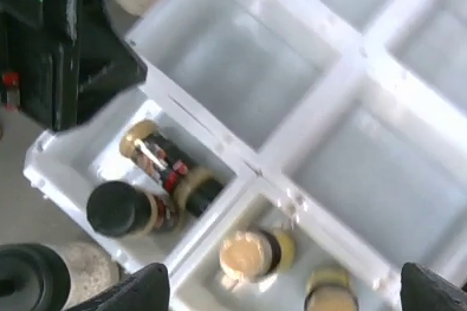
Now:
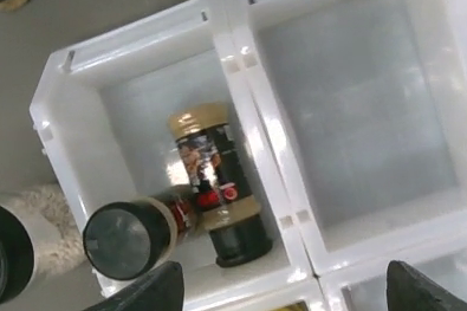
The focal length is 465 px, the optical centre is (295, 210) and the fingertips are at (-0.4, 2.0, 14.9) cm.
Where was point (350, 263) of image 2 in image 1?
[277, 150]
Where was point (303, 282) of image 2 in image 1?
[252, 183]
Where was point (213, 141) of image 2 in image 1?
[154, 142]
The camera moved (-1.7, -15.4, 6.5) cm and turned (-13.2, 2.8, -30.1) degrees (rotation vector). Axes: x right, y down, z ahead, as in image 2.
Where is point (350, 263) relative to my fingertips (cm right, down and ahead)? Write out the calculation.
Same point in image 1: (277, 150)
Lens distortion: small
Corrected for the turn = (277, 150) rotated by (13.2, -2.8, 30.1) degrees = (317, 33)
Shift in y = 33 - 263 = -230 px
Pixels from centre = 33 - 210 = -177 px
Depth = (focal length × move down - pixels from centre × move ahead) / shift = (465 × (-15.4) - (-177) × 6.5) / (-230) = (-7161 - (-1150.5)) / (-230) = -6010.5 / (-230) = 26.1 cm
Right of the camera = (x - centre x) × depth / focal length = (350 - 295) × 26.1 / 465 = 3.1 cm
Down from the camera = (y - centre y) × depth / focal length = (263 - 210) × 26.1 / 465 = 3.0 cm
From the fingertips = (right, down, depth) - fingertips = (3.1, 3.0, 26.1) - (-0.4, 2.0, 14.9) = (3.5, 1.0, 11.2) cm
Between the fingers? no
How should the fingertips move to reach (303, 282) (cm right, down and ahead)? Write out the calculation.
Same point in image 1: (252, 183)
Lens distortion: small
Corrected for the turn = (252, 183) rotated by (13.2, -2.8, 30.1) degrees = (276, 51)
Shift in y = 51 - 282 = -231 px
Pixels from centre = 51 - 210 = -159 px
Depth = (focal length × move down - pixels from centre × move ahead) / shift = (465 × (-15.4) - (-159) × 6.5) / (-231) = (-7161 - (-1033.5)) / (-231) = -6127.5 / (-231) = 26.5 cm
Right of the camera = (x - centre x) × depth / focal length = (303 - 295) × 26.5 / 465 = 0.5 cm
Down from the camera = (y - centre y) × depth / focal length = (282 - 210) × 26.5 / 465 = 4.1 cm
From the fingertips = (right, down, depth) - fingertips = (0.5, 4.1, 26.5) - (-0.4, 2.0, 14.9) = (0.9, 2.1, 11.6) cm
Between the fingers? no
